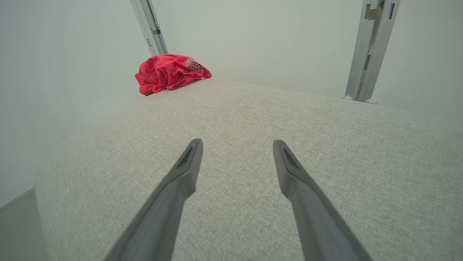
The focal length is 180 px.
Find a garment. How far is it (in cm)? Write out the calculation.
Position in the image: (169, 71)
Opposite edges: (166, 54), (177, 87)
Size in pixels = √((177 - 166)² + (87 - 54)²) = 35 px
Physical size ≈ 10.4 cm
Distance from the camera = focal length × physical size / size in pixels = 180 × 10.4 / 35 = 53.5 cm
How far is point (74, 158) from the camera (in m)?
0.342
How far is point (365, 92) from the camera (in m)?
0.561
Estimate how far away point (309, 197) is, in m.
0.069
